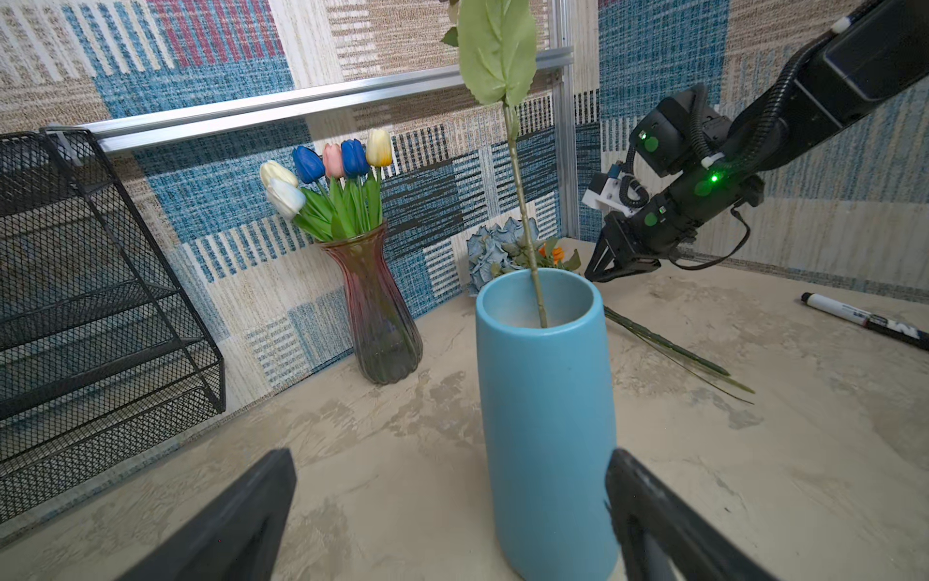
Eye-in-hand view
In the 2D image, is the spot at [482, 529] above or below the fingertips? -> Below.
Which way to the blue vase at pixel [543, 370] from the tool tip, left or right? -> Right.
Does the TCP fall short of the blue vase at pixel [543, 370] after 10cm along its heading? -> No.
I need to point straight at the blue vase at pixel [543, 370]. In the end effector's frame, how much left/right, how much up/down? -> 4.8cm right, 2.5cm down.
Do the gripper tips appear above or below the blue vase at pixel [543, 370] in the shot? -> Below.
